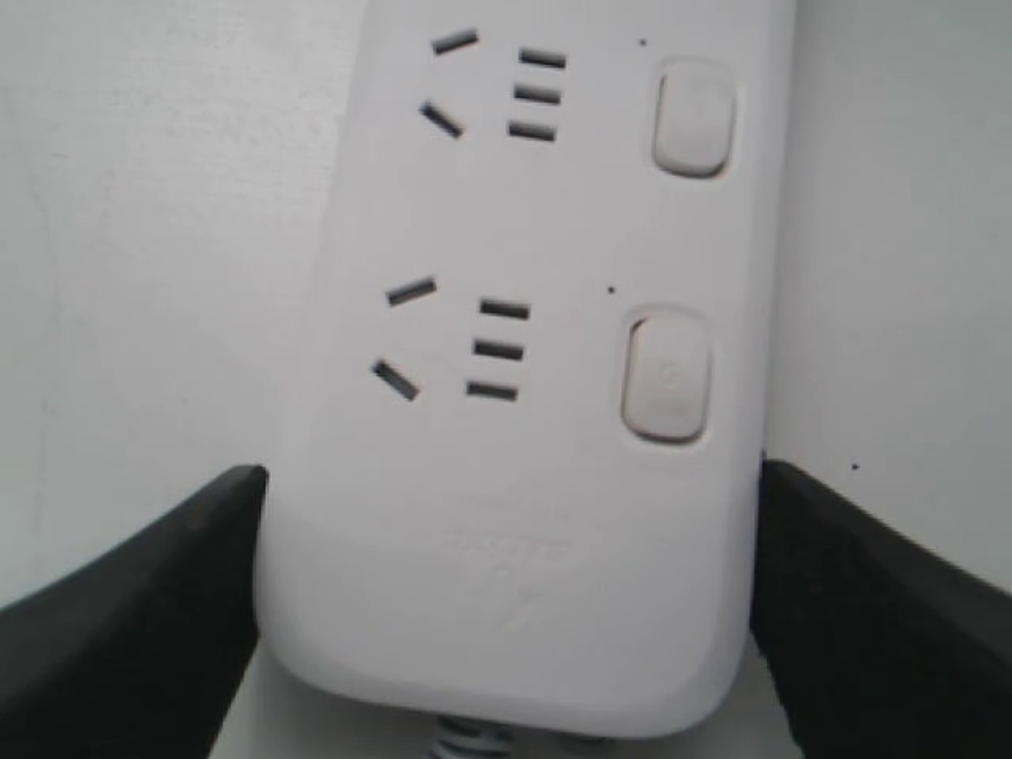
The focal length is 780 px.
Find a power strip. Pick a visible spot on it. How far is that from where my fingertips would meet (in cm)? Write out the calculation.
Where the fingertips would meet: pixel (514, 551), depth: about 12.0 cm
Power strip: pixel (511, 517), depth: about 9.8 cm
Forward = object depth - fingertip depth = 9.8 - 12.0 = -2.2 cm
Right of the fingertips: about -0.1 cm
Down from the fingertips: about -1.0 cm
Total distance = sqrt(forward^2 + right^2 + down^2) = sqrt((-2.2)^2 + (-0.1)^2 + (-1.0)^2) = 2.4 cm
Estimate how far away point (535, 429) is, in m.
0.101
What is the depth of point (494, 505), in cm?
9.9
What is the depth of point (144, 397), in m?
0.137
